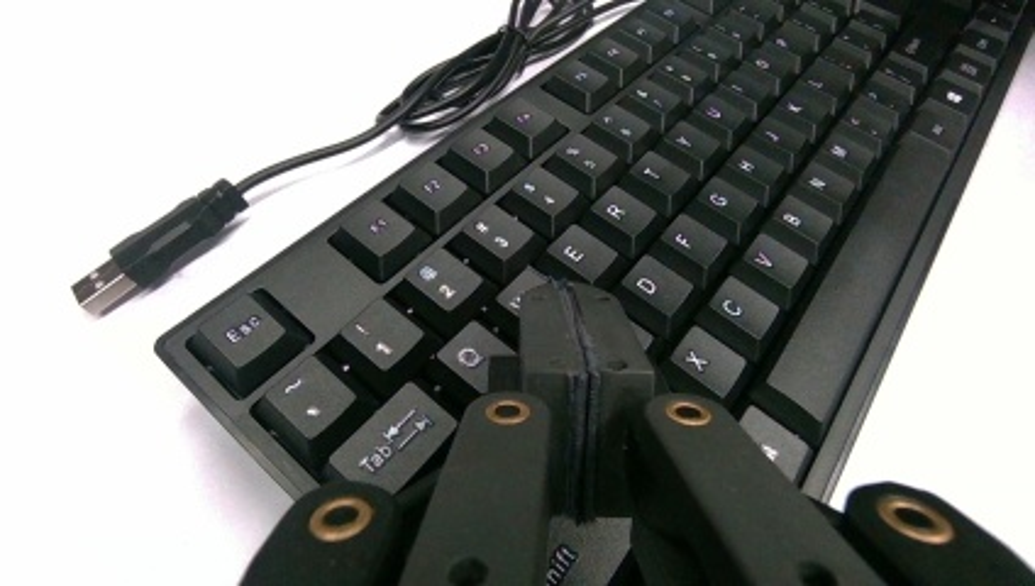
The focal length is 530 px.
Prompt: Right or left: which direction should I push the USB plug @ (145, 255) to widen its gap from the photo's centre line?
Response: Left

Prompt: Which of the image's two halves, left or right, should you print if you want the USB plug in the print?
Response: Left

